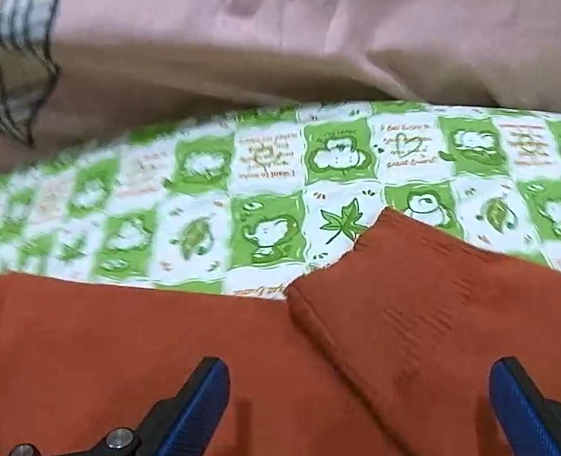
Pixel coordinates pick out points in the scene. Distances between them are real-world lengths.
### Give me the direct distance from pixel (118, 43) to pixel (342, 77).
15.9 centimetres

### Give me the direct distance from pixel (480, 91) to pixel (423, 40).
6.0 centimetres

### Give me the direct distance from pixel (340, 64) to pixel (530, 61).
14.9 centimetres

